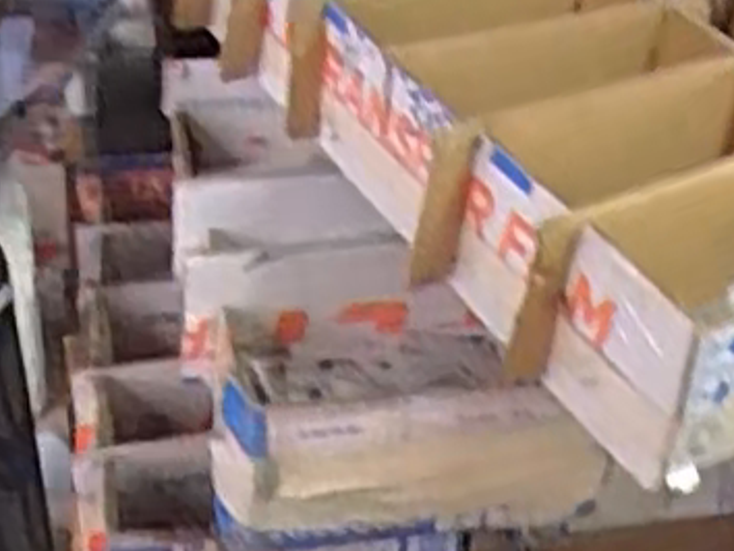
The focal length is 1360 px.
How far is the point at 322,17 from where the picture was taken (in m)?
0.643

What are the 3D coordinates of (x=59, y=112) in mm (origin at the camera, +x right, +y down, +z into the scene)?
(-233, -124, 1086)

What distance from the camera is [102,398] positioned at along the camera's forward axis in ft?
2.253

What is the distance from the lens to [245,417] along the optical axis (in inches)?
20.90

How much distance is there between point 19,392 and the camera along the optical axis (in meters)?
0.717

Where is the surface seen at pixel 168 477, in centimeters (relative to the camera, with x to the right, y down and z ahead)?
(-9.0, 9.3, 63.9)

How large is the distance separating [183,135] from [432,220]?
0.277 m

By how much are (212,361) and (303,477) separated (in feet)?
0.365

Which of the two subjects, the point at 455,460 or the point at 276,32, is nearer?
the point at 455,460

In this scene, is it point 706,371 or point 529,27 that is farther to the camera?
point 529,27

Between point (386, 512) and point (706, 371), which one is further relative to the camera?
point (386, 512)

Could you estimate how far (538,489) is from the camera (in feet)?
1.883

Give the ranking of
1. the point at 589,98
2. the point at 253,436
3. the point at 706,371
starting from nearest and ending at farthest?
the point at 706,371 < the point at 253,436 < the point at 589,98

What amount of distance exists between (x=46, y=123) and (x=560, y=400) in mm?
688

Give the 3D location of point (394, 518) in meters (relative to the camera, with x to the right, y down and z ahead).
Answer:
(0.012, 0.102, 0.571)

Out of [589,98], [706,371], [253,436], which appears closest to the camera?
[706,371]

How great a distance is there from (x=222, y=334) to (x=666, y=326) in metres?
0.229

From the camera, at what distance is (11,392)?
71.5 centimetres

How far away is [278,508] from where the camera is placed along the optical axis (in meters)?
0.555

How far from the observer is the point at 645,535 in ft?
2.594

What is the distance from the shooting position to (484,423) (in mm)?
544

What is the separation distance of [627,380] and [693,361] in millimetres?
55

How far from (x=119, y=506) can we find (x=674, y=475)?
0.942 feet
